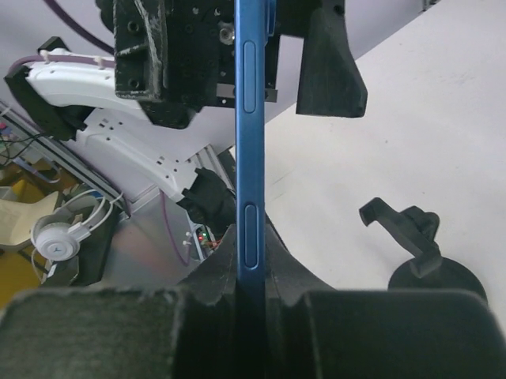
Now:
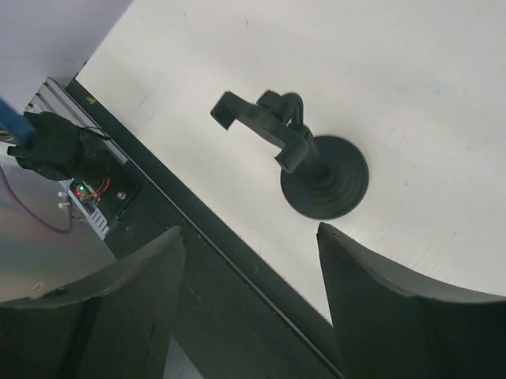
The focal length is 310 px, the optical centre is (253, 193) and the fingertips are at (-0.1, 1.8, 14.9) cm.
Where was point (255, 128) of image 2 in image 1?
[393, 232]
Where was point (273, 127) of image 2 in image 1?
[415, 236]
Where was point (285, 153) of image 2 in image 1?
[421, 259]
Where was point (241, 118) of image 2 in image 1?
[383, 220]
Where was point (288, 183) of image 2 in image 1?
[401, 287]
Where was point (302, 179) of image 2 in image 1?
[416, 286]
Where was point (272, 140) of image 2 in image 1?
[407, 247]
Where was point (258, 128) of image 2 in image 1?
[397, 233]
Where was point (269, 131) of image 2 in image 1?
[410, 238]
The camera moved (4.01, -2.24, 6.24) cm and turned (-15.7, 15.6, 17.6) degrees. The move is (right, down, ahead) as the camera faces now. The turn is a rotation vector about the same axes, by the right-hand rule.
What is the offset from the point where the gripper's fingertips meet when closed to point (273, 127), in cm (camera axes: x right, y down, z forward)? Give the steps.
In image 1: (415, 236)
Lens distortion: small
Corrected for the turn = (415, 236) rotated by (15.7, -15.6, -17.6) degrees = (314, 116)
Shift in x = 314 - 273 = 41 px
Pixels from centre = 314 - 253 = 61 px
Depth = (focal length × move right - pixels from centre × move ahead) / shift = (310 × 4.01 - 61 × 6.24) / 41 = (1243.1 - 380.64) / 41 = 862.46 / 41 = 21.0 cm
Right of the camera = (x - centre x) × depth / focal length = (273 - 253) × 21.0 / 310 = 1.4 cm
Down from the camera = (y - centre y) × depth / focal length = (127 - 193) × 21.0 / 310 = -4.5 cm
Offset = (right, down, depth) - fingertips = (1.4, -4.5, 21.0) - (-0.1, 1.8, 14.9) = (1.5, -6.3, 6.1) cm
If I closed now, would that point be between the fingertips? no
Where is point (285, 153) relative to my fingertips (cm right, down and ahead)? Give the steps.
In image 1: (421, 259)
Lens distortion: small
Corrected for the turn = (421, 259) rotated by (15.7, -15.6, -17.6) degrees = (323, 135)
Shift in x = 323 - 285 = 38 px
Pixels from centre = 323 - 253 = 70 px
Depth = (focal length × move right - pixels from centre × move ahead) / shift = (310 × 4.01 - 70 × 6.24) / 38 = (1243.1 - 436.8) / 38 = 806.3 / 38 = 21.2 cm
Right of the camera = (x - centre x) × depth / focal length = (285 - 253) × 21.2 / 310 = 2.2 cm
Down from the camera = (y - centre y) × depth / focal length = (153 - 193) × 21.2 / 310 = -2.7 cm
Offset = (right, down, depth) - fingertips = (2.2, -2.7, 21.2) - (-0.1, 1.8, 14.9) = (2.3, -4.5, 6.3) cm
If I closed now, would that point be between the fingertips? no
